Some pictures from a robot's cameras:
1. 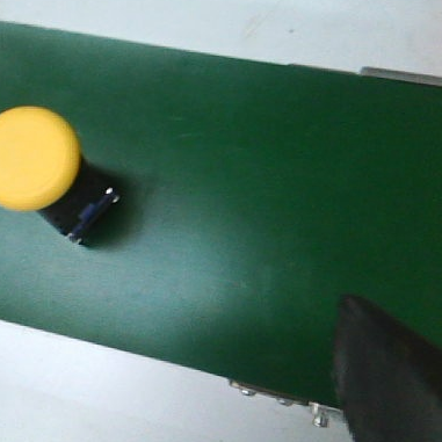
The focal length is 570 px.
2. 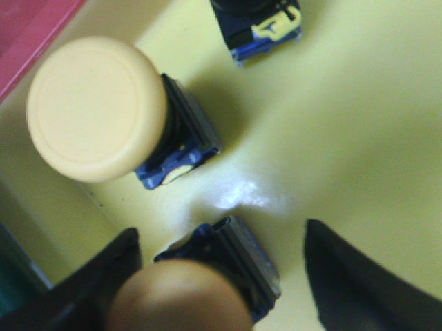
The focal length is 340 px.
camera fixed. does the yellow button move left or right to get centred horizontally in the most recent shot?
Right.

